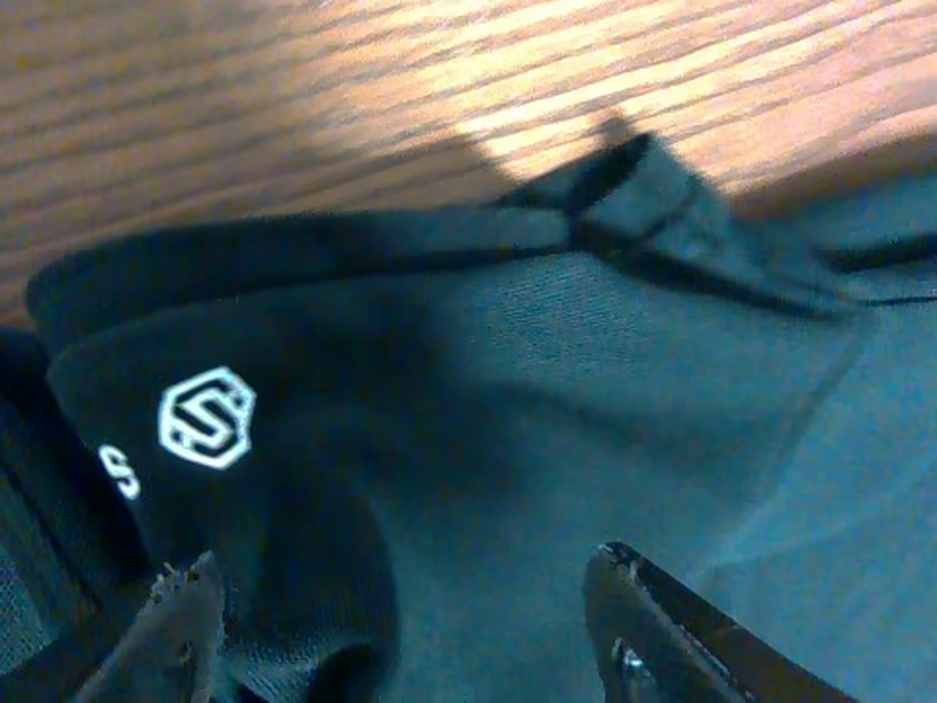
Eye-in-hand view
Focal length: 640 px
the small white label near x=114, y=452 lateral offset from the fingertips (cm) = 4.7 to the left
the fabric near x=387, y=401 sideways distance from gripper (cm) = 0.3 to the left
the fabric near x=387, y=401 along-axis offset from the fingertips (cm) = 3.8
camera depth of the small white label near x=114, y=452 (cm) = 10.4
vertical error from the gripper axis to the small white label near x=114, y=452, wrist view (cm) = 1.2 up
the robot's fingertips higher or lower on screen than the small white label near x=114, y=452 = lower
